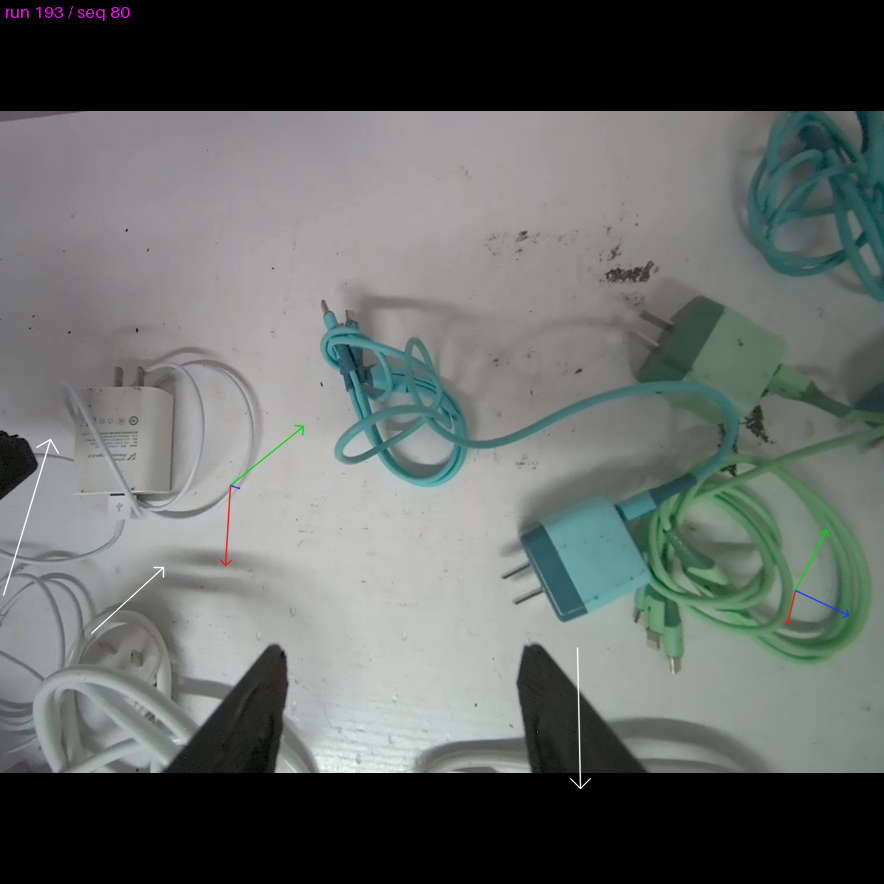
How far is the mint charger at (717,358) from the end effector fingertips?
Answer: Approximately 18.9 cm
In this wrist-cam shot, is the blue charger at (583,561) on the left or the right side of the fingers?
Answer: Right
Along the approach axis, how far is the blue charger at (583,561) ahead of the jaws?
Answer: Approximately 7.1 cm
